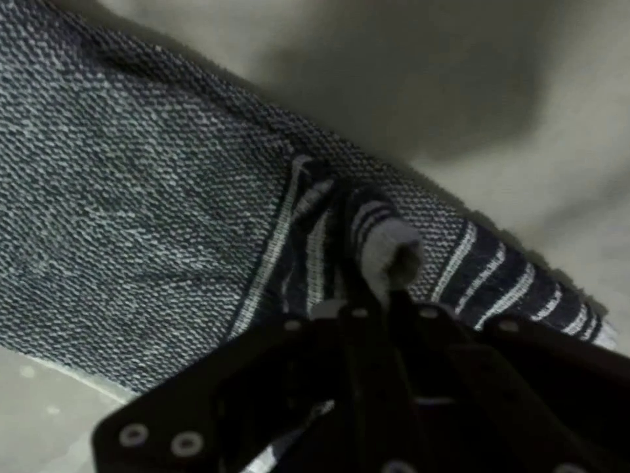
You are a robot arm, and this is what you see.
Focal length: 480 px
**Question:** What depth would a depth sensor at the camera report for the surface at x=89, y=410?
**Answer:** 10.6 inches

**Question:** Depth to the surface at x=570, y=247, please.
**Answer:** 10.7 inches

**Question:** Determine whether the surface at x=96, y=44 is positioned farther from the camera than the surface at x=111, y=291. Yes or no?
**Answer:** No

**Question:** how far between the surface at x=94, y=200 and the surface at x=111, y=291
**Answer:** 1.8 inches

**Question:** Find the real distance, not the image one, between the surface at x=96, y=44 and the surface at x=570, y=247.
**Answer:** 10.0 inches

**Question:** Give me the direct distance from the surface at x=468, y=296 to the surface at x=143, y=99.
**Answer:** 7.0 inches

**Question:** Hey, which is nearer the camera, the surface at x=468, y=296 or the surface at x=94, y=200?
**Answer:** The surface at x=94, y=200

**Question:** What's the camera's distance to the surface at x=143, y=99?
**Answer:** 7.6 inches

